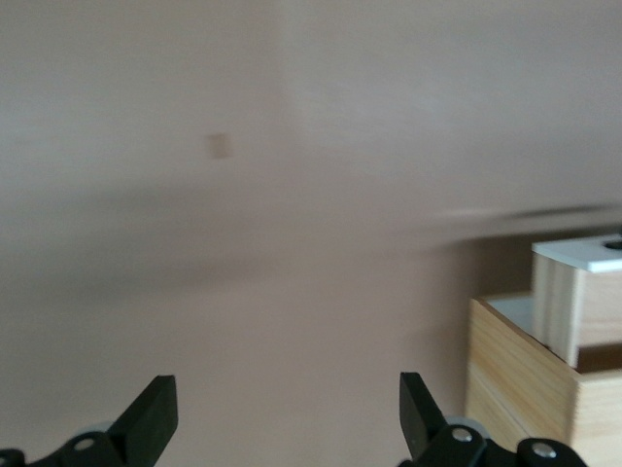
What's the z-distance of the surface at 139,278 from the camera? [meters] approx. 0.497 m
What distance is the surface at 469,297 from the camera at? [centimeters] approx. 55.7 cm
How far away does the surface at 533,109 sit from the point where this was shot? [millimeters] approx. 493 mm
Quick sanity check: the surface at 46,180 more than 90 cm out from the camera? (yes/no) no
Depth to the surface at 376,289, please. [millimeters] approx. 537 mm
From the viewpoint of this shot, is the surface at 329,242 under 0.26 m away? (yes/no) no
